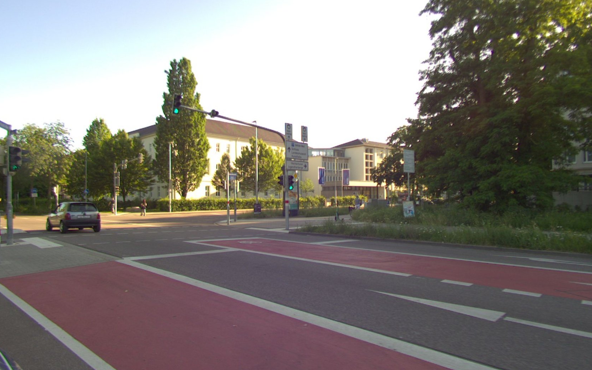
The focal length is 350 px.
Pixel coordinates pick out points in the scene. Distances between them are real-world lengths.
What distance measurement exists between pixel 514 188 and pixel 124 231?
64.8 feet

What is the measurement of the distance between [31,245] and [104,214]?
420cm

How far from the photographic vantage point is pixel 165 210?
4520 cm

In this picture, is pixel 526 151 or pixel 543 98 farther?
pixel 526 151

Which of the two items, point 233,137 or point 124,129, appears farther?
point 233,137

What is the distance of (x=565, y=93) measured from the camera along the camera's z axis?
16.3 m

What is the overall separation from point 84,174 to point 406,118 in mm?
45577

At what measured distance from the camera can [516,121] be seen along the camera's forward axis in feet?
58.6

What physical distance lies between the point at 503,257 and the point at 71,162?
146 ft

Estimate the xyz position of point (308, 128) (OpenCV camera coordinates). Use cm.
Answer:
(71, -321, 2100)

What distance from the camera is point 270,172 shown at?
206 ft

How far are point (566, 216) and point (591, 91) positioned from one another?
18.2ft

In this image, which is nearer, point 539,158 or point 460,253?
point 460,253

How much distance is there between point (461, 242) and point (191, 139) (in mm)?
42296

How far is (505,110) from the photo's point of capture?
18704 mm

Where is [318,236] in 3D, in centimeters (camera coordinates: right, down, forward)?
(107, 237, 1664)

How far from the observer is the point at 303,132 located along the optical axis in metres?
20.7

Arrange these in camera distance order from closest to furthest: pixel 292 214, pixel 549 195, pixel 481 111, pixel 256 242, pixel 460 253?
pixel 460 253
pixel 256 242
pixel 549 195
pixel 481 111
pixel 292 214

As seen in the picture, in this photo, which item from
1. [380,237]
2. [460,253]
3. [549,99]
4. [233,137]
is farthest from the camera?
[233,137]

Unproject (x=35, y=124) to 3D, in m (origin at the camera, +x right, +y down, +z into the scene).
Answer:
(-34.58, -7.75, 46.47)

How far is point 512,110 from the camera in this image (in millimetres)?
19116

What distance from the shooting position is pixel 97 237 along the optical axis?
1424cm

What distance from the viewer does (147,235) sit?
1525 cm
